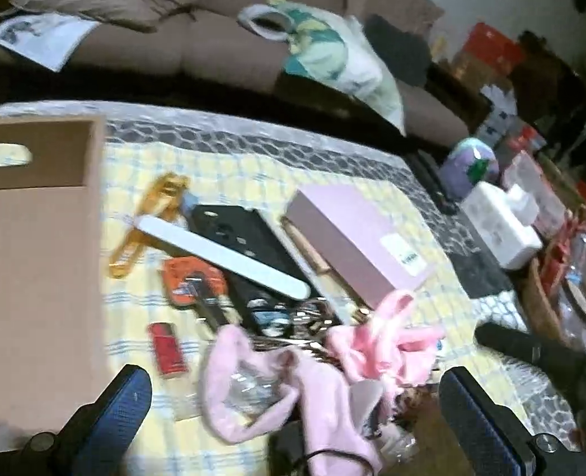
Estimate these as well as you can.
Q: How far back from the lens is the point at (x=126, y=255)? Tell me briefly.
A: Around 29.3 centimeters.
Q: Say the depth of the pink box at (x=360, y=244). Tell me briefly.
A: Approximately 36.5 centimeters.
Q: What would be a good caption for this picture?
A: A jumble of small items, pink fabric and boxes spread over a patterned cloth in front of a sofa.
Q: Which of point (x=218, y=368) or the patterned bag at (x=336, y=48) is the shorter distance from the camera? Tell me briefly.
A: Point (x=218, y=368) is nearer the lens.
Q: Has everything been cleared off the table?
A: No, it's covered in clutter.
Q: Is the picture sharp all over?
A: No, it looks soft and a bit blurry, especially toward the edges.
